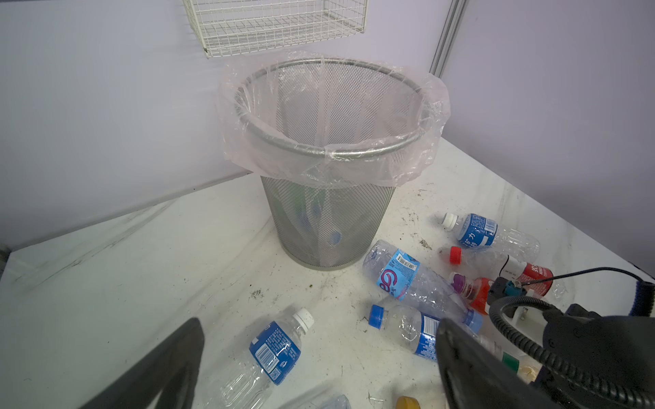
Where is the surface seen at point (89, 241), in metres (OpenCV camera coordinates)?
(-0.487, 0.079, 0.482)

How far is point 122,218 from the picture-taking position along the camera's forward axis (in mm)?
522

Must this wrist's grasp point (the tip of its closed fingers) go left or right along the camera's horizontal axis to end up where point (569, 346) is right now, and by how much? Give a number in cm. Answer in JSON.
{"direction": "right", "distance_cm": 19.9}

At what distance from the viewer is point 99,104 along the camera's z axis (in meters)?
0.419

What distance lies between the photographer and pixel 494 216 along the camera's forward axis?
551 millimetres

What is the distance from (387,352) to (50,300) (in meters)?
0.584

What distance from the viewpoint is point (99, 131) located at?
0.443 meters

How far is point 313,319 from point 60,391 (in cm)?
36.8

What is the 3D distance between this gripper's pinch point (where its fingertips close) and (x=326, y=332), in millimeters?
324

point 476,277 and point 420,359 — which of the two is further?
point 476,277

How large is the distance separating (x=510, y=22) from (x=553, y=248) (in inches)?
20.47

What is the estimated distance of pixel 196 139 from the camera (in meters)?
0.540

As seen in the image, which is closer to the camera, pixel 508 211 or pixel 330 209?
pixel 330 209

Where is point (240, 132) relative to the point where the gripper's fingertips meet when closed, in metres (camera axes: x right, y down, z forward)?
(-0.094, -0.127, 0.177)

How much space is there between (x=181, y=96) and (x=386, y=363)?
595 millimetres

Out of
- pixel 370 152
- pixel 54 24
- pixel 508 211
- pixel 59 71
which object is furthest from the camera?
pixel 508 211

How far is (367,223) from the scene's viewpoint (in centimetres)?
36.1

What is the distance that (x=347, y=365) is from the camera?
0.350 meters

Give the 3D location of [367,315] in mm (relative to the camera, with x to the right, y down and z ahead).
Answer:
(79, 185, 398)

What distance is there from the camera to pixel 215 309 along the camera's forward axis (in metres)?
0.400

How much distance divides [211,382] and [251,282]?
145mm

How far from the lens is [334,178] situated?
250mm

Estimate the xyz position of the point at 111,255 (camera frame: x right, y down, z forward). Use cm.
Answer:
(-42.2, 10.2, 46.3)

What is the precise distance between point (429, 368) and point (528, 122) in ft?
2.087

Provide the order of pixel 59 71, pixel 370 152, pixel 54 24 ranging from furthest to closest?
pixel 59 71 → pixel 54 24 → pixel 370 152

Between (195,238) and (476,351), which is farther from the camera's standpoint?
(195,238)

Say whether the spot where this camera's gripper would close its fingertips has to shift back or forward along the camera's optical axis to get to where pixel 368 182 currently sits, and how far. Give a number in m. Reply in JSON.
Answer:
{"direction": "forward", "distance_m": 0.173}
